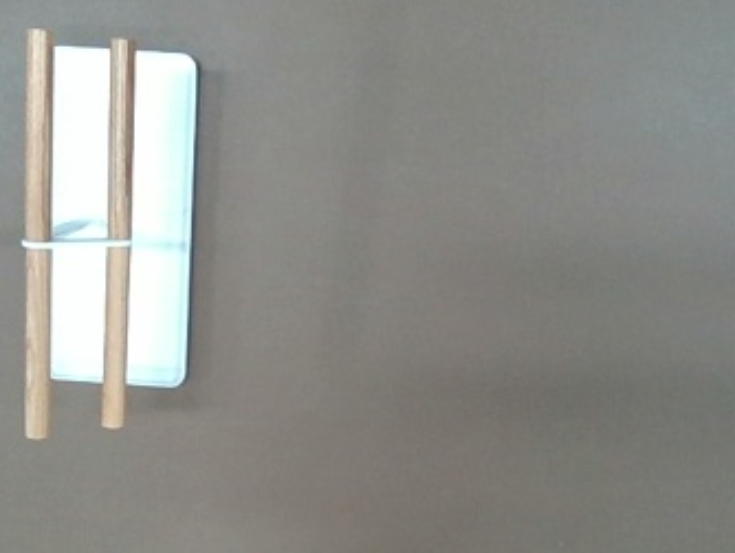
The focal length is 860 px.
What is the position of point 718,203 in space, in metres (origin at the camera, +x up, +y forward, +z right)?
(0.053, 0.643, 0.256)

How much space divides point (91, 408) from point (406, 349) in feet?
0.802

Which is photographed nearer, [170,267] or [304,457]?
[170,267]

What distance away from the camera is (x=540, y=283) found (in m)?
0.644

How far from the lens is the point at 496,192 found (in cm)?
63.2

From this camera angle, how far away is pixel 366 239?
63.1 centimetres

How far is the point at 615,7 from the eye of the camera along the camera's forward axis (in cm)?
61.8

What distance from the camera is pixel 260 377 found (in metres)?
0.642

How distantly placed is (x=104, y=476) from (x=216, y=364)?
127mm

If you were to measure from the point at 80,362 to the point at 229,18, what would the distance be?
0.266 meters

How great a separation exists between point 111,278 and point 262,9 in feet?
0.725

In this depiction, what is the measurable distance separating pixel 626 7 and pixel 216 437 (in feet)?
1.416

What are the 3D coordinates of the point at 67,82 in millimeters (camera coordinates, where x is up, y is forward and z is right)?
(137, 597, -213)

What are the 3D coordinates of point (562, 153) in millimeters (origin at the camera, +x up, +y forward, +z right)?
(88, 631, 140)

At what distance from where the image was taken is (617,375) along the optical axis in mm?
658

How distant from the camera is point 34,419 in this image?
0.509 m

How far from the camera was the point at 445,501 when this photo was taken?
665mm

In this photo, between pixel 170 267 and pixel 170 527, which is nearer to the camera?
pixel 170 267

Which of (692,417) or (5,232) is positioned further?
(692,417)

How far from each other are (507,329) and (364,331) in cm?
10.7

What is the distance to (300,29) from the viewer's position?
1.993 feet
